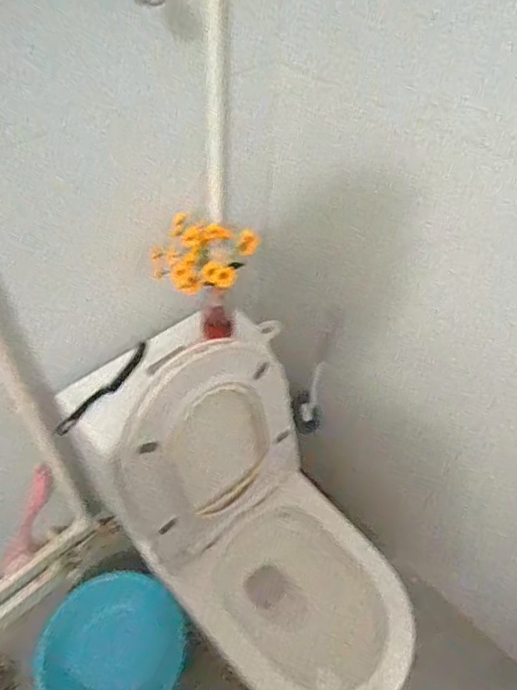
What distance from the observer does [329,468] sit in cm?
139.9

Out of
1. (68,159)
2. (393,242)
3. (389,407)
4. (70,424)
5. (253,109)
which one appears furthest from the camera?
(389,407)

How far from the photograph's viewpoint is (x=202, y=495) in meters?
0.957

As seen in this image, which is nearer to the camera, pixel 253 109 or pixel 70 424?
pixel 70 424

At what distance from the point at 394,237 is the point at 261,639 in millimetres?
1005

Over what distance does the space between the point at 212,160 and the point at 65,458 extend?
685mm

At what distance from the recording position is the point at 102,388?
2.825ft

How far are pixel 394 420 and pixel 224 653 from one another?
72.0 centimetres

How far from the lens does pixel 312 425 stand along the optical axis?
1.297 m

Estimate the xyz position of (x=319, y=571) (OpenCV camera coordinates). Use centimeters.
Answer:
(14.5, 54.1, 120.5)

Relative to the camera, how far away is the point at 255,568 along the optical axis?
122.5cm

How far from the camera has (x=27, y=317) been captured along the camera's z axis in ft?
2.727

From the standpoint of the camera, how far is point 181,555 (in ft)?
3.255

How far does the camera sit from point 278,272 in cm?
119.4

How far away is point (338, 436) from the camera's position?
1.390 m

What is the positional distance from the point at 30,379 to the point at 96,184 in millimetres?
358

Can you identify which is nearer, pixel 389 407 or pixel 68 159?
pixel 68 159

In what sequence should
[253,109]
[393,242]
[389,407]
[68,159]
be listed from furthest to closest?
1. [389,407]
2. [393,242]
3. [253,109]
4. [68,159]

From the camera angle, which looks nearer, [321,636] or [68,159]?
[68,159]

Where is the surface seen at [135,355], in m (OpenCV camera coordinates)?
(-0.223, 0.019, 0.919)

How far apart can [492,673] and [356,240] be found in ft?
3.740

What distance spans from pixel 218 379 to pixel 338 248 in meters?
0.493

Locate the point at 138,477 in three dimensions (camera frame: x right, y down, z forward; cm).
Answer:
(-20.0, 22.1, 84.2)
